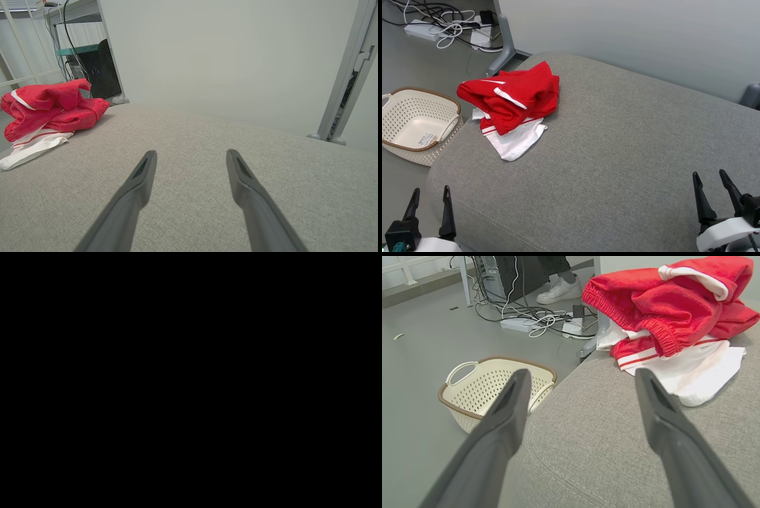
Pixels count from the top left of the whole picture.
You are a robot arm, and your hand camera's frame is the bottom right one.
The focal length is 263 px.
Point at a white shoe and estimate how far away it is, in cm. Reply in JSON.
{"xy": [560, 289], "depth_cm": 158.4}
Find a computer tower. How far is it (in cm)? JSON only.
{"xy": [499, 261], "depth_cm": 149.4}
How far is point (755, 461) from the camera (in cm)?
21.1
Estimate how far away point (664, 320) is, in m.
0.30
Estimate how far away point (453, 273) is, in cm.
215.9
